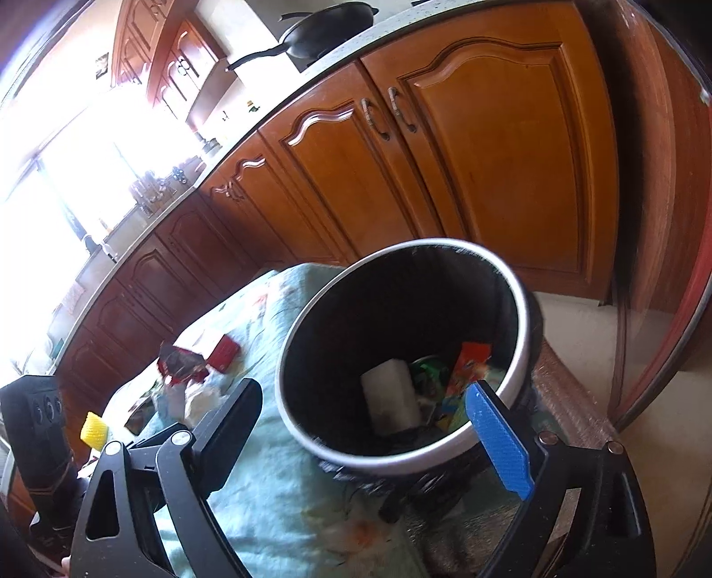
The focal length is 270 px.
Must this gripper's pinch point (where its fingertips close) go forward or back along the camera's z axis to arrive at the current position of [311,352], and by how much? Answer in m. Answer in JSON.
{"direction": "forward", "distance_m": 0.116}

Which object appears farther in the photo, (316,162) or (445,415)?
(316,162)

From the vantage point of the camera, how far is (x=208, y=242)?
1350mm

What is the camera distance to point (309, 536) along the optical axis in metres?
0.128

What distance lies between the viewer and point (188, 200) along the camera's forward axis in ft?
3.978

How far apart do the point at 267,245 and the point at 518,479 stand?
139.6cm

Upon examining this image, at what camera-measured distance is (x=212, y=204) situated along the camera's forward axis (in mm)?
1262

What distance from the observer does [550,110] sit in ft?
0.917

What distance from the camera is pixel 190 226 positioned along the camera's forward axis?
1256 mm

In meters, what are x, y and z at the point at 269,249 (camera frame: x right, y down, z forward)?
(-0.474, -0.282, 1.334)

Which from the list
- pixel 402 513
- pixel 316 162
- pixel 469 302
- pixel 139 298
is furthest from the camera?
pixel 139 298

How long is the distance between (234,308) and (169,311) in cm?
119.6

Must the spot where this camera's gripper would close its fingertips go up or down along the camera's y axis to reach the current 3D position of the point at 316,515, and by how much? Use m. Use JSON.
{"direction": "down", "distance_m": 0.105}

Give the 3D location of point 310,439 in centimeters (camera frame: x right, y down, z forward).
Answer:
(-3.2, 8.5, 15.6)

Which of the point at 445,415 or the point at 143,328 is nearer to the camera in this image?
the point at 445,415

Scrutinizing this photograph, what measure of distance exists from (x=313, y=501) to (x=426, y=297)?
0.691ft

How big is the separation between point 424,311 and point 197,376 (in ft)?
0.846

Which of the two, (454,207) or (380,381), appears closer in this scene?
(380,381)

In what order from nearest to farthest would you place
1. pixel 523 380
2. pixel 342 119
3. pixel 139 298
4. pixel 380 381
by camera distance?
pixel 523 380 → pixel 380 381 → pixel 342 119 → pixel 139 298

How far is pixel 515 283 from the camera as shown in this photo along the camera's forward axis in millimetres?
158

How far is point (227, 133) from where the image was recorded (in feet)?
3.717

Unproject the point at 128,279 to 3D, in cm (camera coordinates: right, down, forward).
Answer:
(-122.2, -13.0, 104.8)

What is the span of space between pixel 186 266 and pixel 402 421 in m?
1.475

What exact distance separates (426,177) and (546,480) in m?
0.608

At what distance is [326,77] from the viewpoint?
0.434 m

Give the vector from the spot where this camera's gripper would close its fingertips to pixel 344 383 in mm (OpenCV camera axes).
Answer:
(-19, 42, 139)

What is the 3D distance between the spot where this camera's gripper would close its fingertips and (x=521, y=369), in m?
0.087
